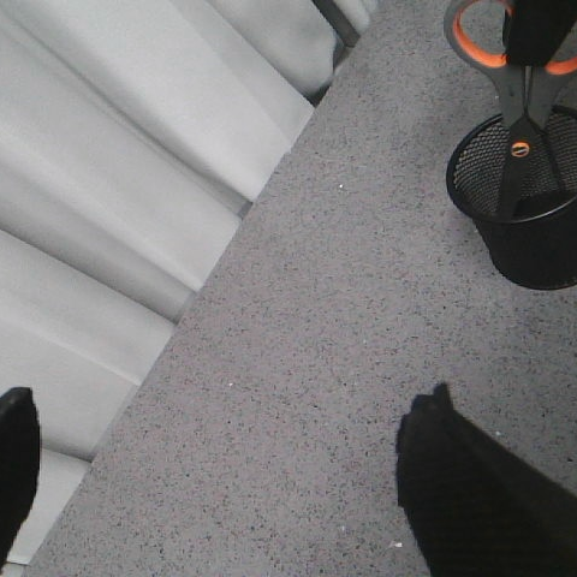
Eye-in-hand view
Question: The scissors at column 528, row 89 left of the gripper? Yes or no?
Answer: No.

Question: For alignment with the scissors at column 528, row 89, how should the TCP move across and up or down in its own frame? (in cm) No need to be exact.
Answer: 17 centimetres right; 5 centimetres up.

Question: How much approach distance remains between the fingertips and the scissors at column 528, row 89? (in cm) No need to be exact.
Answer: 25 centimetres.

